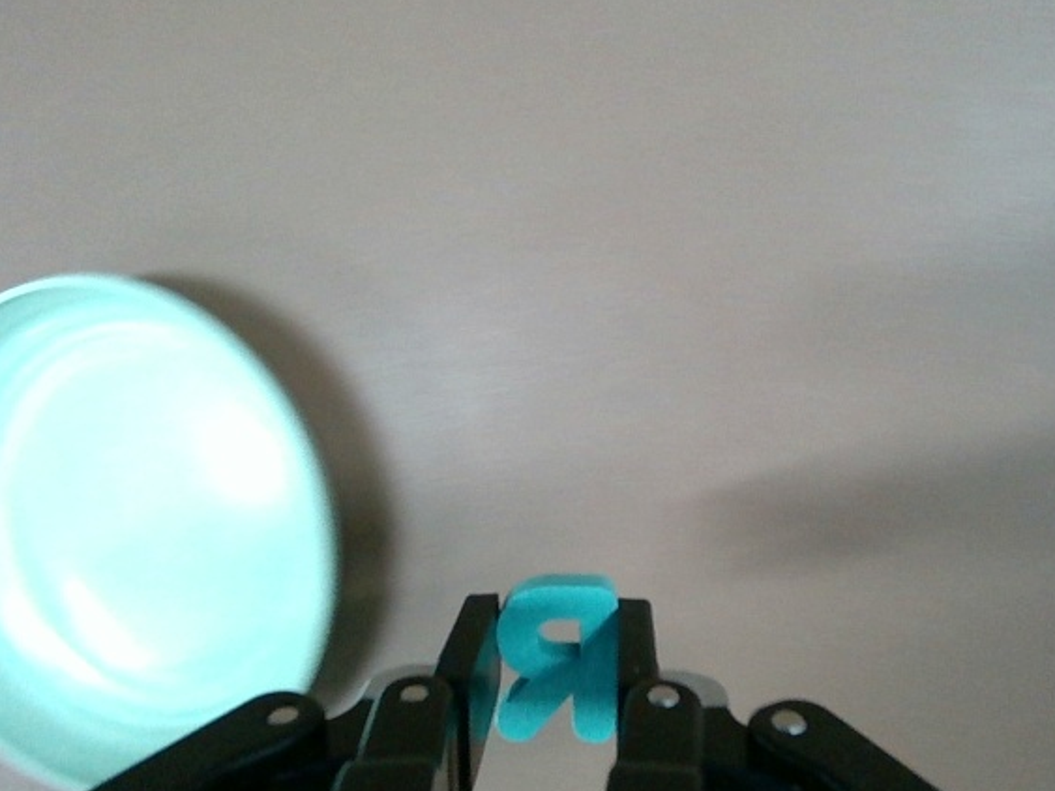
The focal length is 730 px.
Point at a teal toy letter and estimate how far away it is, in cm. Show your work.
Location: (555, 670)
Edges: (557, 576), (557, 709)
Size in pixels = 709 − 576 = 133 px
Actual size ≈ 2.8 cm
Depth = focal length × actual size ÷ size in pixels = 730 × 2.8 ÷ 133 = 15.4 cm
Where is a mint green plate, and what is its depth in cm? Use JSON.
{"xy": [169, 565], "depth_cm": 28.8}
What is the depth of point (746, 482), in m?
0.243
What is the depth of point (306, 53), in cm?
26.4
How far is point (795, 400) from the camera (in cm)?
23.8
